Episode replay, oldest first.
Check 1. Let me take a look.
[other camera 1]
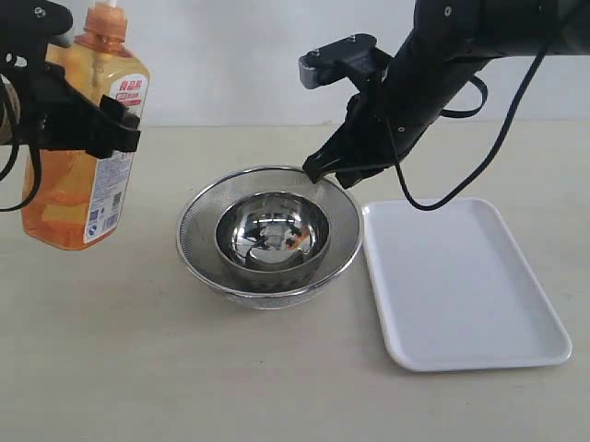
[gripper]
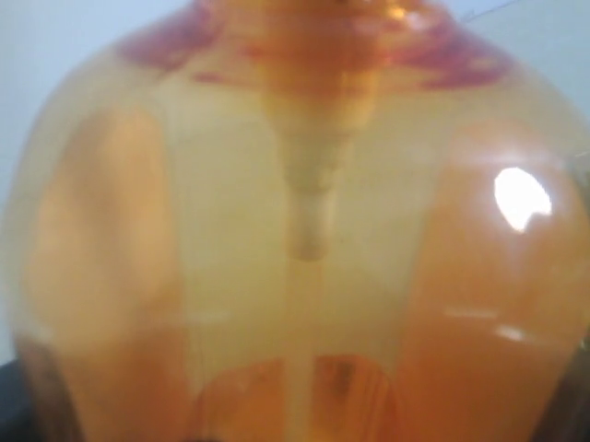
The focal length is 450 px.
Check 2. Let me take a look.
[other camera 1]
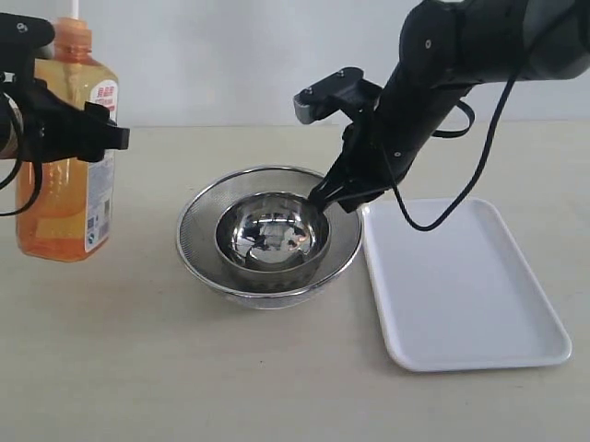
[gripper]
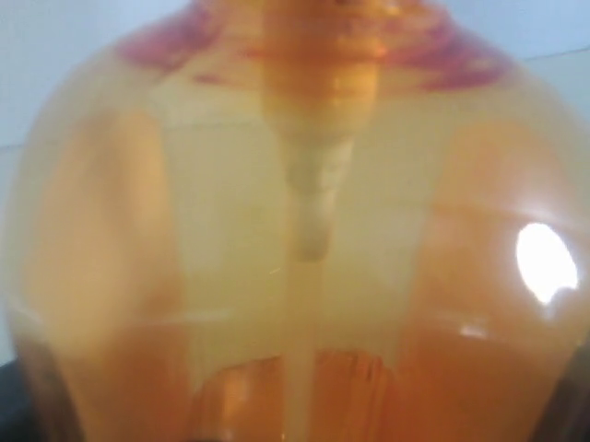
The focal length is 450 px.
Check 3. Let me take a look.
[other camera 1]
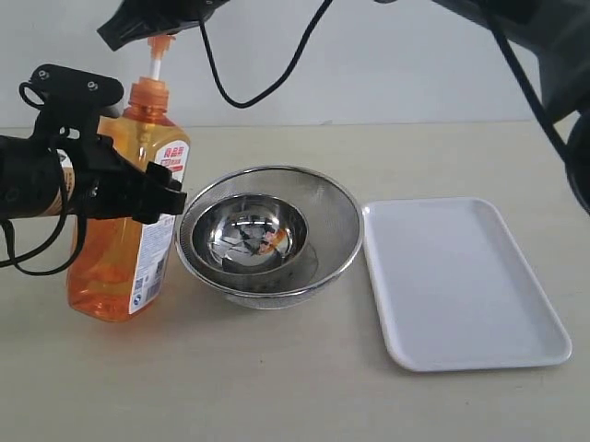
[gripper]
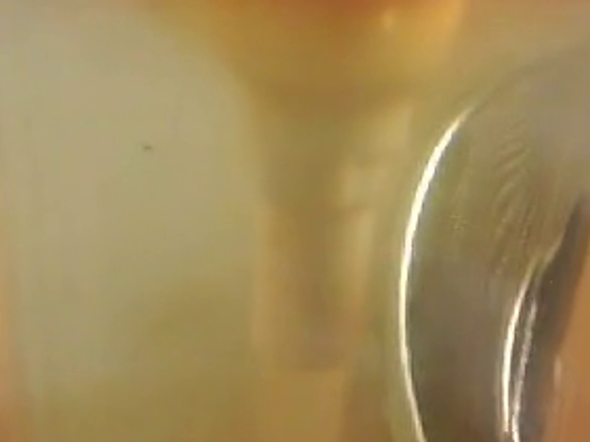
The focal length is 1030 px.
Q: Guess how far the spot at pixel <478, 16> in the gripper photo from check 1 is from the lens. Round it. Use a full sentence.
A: The camera sees the spot at pixel <478, 16> in the gripper photo from check 1 at a depth of 49 centimetres.
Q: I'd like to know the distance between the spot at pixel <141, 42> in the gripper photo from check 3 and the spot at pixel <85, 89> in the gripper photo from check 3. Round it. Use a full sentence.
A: The distance of the spot at pixel <141, 42> in the gripper photo from check 3 from the spot at pixel <85, 89> in the gripper photo from check 3 is about 3 centimetres.
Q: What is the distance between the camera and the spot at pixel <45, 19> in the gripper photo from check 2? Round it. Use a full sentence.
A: Along the camera's viewing axis, the spot at pixel <45, 19> in the gripper photo from check 2 is 35 centimetres out.
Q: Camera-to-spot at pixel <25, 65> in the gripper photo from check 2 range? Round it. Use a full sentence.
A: The z-distance from the camera to the spot at pixel <25, 65> in the gripper photo from check 2 is 38 centimetres.
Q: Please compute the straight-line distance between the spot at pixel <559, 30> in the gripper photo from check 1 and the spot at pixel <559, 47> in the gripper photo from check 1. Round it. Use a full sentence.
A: Between the spot at pixel <559, 30> in the gripper photo from check 1 and the spot at pixel <559, 47> in the gripper photo from check 1, the distance is 3 centimetres.
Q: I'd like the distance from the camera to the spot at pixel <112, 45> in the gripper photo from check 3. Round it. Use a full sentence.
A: From the look of it, the spot at pixel <112, 45> in the gripper photo from check 3 is 36 centimetres from the camera.
